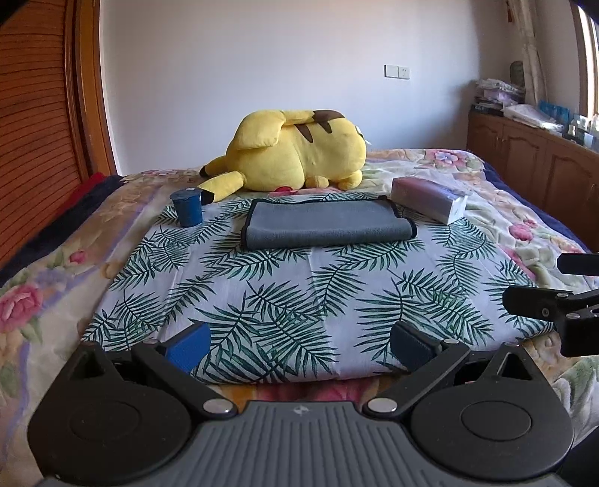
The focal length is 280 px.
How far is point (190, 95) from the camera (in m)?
1.43
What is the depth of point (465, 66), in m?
1.34
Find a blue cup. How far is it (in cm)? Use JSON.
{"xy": [187, 206], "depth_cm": 51.2}
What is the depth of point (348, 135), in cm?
69.9
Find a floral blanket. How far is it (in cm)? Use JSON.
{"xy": [524, 224], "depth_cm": 56.2}
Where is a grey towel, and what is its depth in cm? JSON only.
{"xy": [327, 224], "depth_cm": 48.7}
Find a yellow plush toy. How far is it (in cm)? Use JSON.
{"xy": [299, 149], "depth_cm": 70.6}
